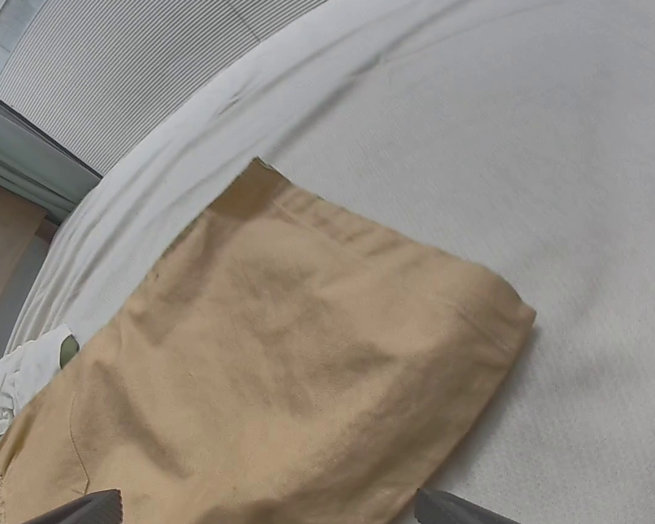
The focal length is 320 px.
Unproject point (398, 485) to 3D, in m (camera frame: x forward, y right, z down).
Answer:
(0.093, 0.028, 0.076)

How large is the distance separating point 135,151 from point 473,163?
96.5 cm

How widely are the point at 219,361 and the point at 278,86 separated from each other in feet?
1.332

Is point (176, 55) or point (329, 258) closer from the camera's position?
point (329, 258)

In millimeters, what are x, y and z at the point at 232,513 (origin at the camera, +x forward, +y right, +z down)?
(93, -34, 96)

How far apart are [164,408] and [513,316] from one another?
189 millimetres

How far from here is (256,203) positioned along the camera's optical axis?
0.251 meters

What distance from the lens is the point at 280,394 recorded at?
13.9cm

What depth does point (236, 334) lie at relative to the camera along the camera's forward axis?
183 mm

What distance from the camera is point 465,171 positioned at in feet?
0.599

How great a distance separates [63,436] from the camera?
0.555 ft

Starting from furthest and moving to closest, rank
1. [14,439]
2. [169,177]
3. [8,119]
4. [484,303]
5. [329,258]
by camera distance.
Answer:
1. [8,119]
2. [169,177]
3. [14,439]
4. [329,258]
5. [484,303]

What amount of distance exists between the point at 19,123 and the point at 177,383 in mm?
1273

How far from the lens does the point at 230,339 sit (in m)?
0.182

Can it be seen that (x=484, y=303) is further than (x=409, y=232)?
No

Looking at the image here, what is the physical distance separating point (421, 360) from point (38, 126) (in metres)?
1.419

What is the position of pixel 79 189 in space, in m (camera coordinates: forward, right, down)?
(0.973, -0.900, -0.320)

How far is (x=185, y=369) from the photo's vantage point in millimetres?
179

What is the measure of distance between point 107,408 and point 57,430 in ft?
0.224

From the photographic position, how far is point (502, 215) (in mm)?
154

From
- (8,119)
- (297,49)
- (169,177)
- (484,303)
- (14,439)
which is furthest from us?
(8,119)

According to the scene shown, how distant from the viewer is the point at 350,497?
0.297 ft

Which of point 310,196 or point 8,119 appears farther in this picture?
point 8,119
